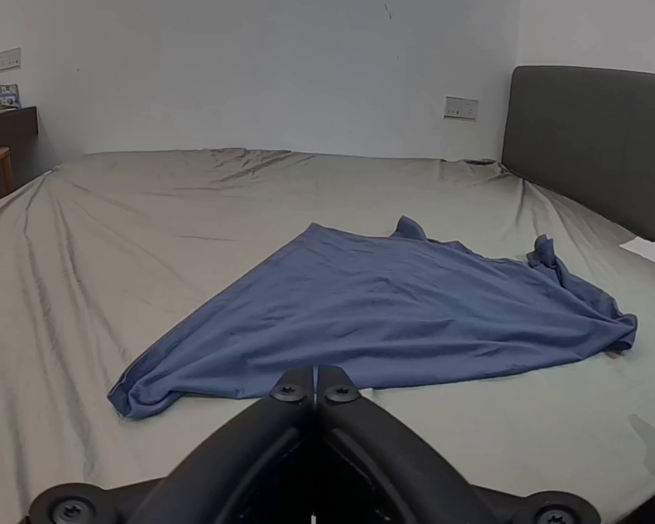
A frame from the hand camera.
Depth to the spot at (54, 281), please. ~474 mm
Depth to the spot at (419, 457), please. ~67 mm
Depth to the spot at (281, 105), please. ~1359 mm
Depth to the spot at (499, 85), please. ~1421 mm
